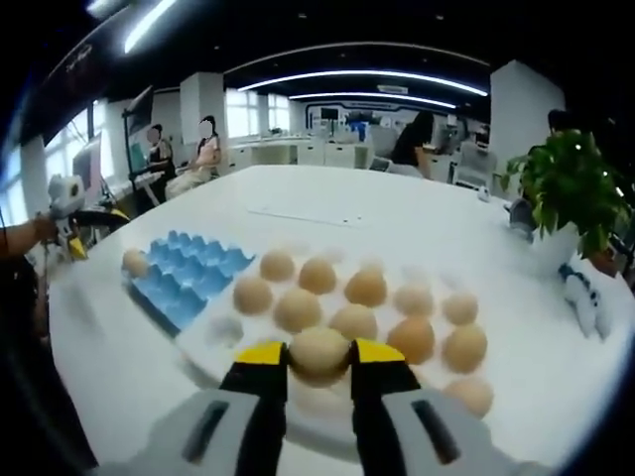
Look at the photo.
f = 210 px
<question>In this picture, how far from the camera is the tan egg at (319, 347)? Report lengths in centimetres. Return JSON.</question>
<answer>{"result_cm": 10.0}</answer>
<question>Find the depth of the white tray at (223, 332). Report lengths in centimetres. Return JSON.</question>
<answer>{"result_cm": 16.2}</answer>
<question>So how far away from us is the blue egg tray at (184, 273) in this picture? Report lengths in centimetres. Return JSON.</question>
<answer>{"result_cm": 24.1}</answer>
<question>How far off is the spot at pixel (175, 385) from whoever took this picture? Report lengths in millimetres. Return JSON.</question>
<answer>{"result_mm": 130}</answer>
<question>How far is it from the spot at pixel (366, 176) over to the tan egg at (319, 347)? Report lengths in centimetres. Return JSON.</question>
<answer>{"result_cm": 80.8}</answer>
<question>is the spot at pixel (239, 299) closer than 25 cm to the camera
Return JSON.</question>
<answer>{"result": true}</answer>
